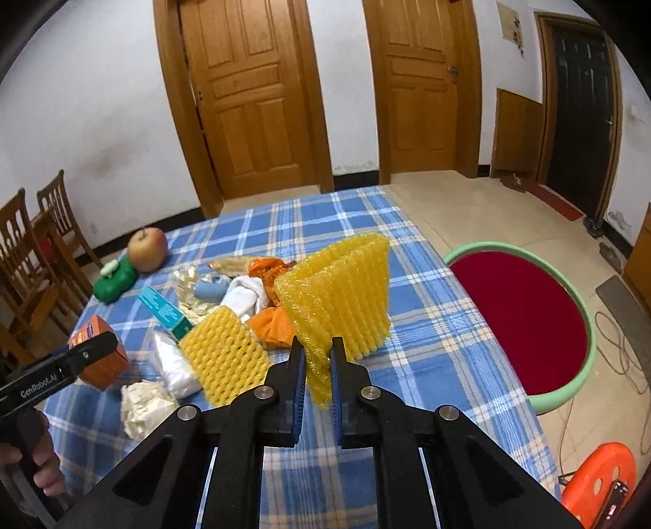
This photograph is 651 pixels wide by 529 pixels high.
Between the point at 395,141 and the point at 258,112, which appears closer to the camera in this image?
the point at 258,112

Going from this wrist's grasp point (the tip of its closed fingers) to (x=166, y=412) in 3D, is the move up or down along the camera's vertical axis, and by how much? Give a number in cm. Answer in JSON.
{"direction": "down", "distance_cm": 5.2}

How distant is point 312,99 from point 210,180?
94.6 centimetres

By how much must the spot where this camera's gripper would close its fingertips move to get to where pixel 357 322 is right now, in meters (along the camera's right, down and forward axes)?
(0.019, -0.013, 0.004)

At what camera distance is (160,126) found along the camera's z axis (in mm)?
1195

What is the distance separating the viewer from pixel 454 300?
22.0 centimetres

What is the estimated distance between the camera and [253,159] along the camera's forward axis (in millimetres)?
1747

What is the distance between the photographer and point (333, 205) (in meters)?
0.40

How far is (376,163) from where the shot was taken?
1685 millimetres

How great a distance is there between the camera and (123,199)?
4.732 feet

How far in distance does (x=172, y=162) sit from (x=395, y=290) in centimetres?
178.3

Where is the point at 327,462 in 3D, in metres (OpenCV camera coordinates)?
(0.005, 0.121, 0.133)

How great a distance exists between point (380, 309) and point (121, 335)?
30.5cm

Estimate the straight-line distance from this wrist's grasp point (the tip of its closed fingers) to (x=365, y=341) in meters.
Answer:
0.03

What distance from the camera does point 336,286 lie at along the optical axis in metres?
0.12

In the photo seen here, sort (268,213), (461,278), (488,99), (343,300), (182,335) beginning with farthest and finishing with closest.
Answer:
(488,99) → (268,213) → (461,278) → (182,335) → (343,300)

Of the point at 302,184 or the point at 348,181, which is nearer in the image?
the point at 348,181

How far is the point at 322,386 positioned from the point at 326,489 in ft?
0.27

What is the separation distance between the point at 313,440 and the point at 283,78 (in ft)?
6.35

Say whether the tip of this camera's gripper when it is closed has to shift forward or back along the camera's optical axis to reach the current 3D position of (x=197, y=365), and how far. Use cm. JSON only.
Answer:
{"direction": "forward", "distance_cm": 3.6}

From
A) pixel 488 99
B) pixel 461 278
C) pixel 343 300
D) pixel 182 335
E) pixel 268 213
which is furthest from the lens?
pixel 488 99

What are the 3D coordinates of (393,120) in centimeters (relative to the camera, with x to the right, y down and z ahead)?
(57.9, -124.7, 163.9)

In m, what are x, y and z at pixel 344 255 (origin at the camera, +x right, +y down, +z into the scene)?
(0.013, -0.012, 0.130)

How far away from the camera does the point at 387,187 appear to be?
175.4 cm

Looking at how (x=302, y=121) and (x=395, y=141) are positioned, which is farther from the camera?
(x=395, y=141)

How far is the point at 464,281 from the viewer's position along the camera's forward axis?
1.070 ft

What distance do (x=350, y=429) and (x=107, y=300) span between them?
15.80 inches
